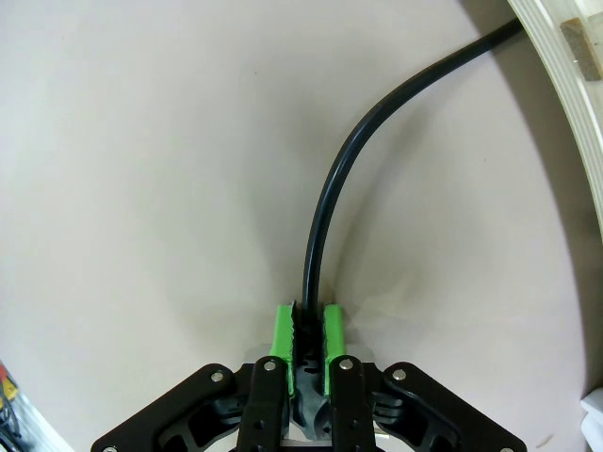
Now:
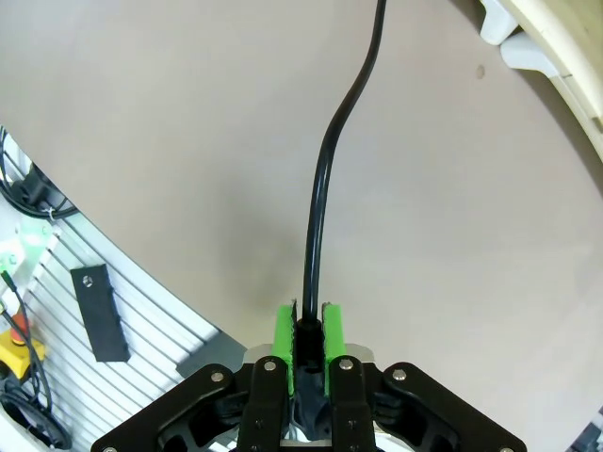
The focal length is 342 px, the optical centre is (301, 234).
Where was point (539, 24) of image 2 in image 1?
out of view
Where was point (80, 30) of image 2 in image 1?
[14, 207]
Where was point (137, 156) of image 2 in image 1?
[99, 419]
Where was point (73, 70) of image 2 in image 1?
[13, 270]
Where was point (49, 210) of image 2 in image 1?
hidden
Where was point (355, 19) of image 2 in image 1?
hidden
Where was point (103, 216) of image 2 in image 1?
[67, 434]
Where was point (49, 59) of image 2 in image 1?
out of view
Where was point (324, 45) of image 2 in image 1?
hidden
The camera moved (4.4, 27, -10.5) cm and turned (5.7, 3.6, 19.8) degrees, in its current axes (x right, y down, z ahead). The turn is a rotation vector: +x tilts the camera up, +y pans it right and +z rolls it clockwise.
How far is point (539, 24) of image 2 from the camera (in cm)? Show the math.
Match in image 1: out of view, so can't triangulate
Depth by eye ~ 20.9 cm
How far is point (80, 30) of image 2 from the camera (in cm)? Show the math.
Match in image 1: (14, 207)
Lens distortion: too large to triangulate
Depth by eye ~ 25.0 cm
